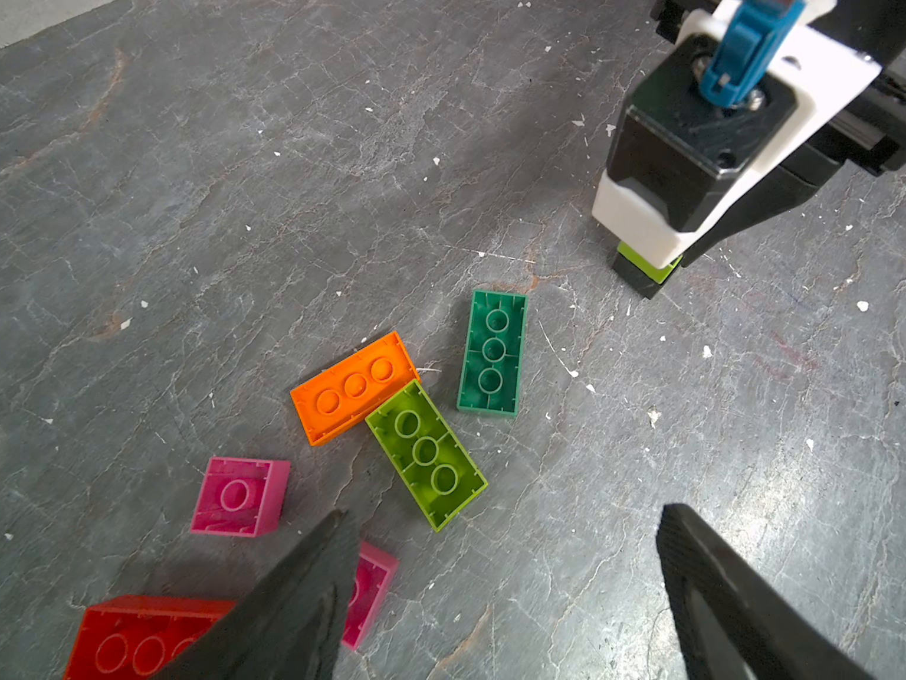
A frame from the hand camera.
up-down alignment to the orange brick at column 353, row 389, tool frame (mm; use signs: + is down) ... 49
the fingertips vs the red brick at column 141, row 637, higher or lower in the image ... higher
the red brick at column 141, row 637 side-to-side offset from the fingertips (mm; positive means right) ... -163
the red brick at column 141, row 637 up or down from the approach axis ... down
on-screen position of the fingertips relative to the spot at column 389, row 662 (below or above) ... above
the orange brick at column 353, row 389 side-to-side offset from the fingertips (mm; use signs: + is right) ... -88
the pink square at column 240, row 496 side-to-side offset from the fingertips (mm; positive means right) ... -135
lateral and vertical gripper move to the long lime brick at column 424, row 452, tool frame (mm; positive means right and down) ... (-44, 66)
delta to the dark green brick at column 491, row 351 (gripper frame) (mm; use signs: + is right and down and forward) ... (-10, 32, 128)
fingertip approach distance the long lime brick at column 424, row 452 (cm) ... 9.0
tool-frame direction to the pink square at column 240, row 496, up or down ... down
